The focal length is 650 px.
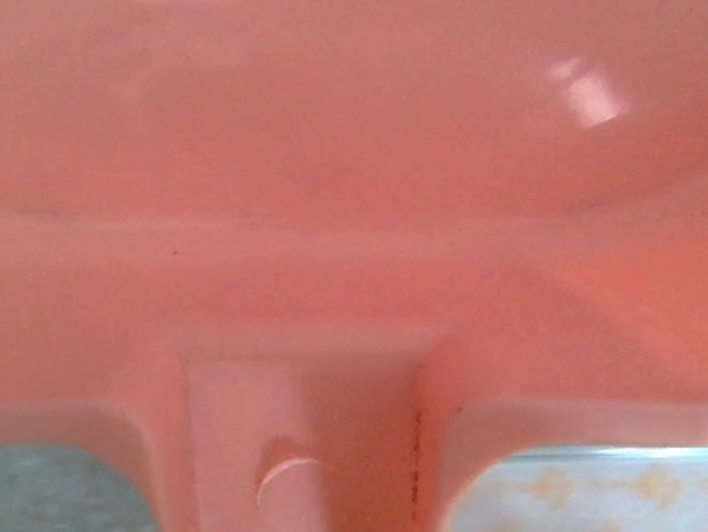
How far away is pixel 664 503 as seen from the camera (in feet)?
2.60

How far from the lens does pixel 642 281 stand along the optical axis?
67 millimetres

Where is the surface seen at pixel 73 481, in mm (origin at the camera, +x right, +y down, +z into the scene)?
(-218, 167, 476)

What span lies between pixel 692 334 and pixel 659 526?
0.85m

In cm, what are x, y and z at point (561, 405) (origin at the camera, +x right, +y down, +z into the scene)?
(1.7, 1.2, 5.5)

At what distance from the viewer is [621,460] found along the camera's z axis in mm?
838

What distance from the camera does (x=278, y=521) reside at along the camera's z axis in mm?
63

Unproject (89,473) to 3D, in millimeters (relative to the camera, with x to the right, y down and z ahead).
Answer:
(-212, 166, 493)

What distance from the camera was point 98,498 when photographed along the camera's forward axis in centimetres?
49.6

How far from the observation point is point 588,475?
33.16 inches

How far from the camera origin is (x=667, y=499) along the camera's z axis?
0.79m

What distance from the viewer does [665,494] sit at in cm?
79.6

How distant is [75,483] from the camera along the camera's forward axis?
477 mm
